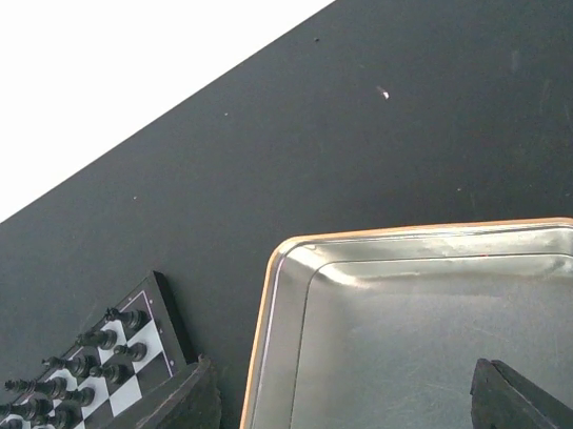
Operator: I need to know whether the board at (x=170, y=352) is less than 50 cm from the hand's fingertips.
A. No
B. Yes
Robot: B.
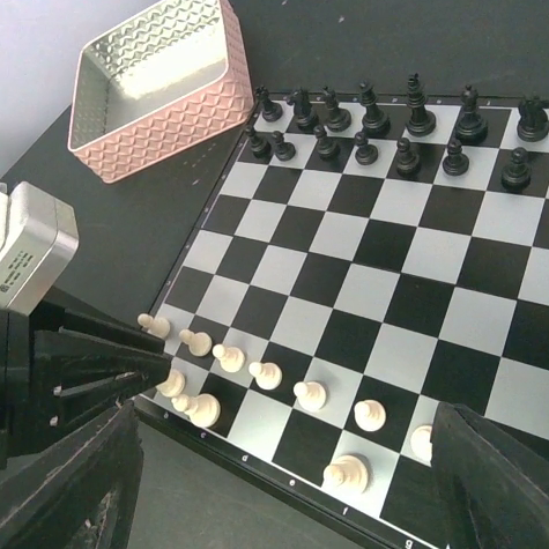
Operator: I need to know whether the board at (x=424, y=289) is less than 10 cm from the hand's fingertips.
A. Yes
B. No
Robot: B.
